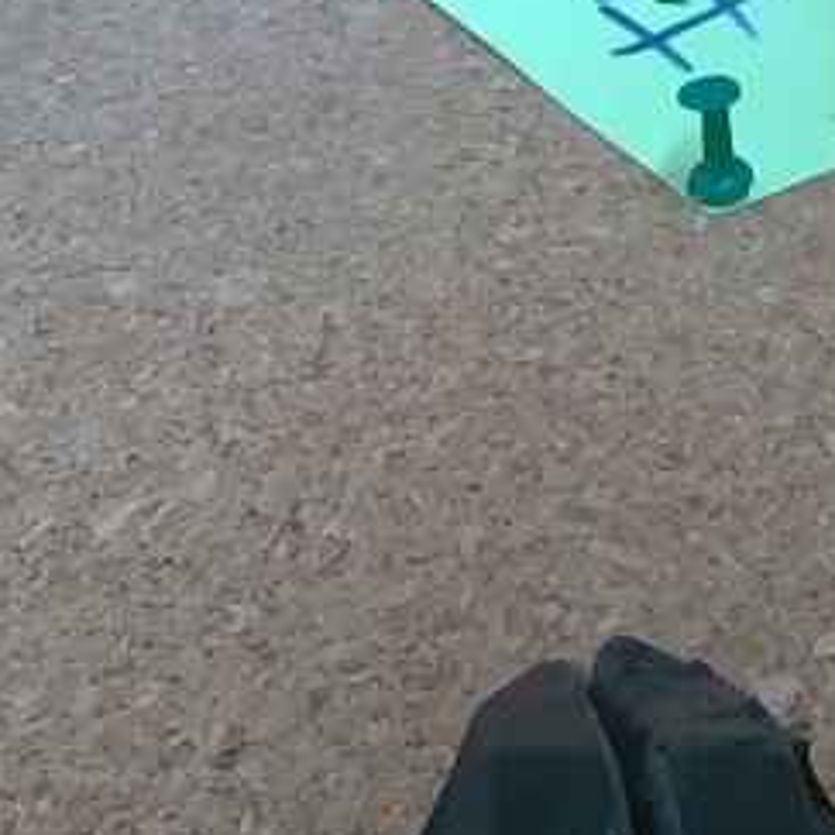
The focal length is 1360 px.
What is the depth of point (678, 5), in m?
0.186
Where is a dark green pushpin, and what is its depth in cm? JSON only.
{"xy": [719, 183], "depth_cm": 15.3}
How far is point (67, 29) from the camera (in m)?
0.189
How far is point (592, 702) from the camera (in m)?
0.094
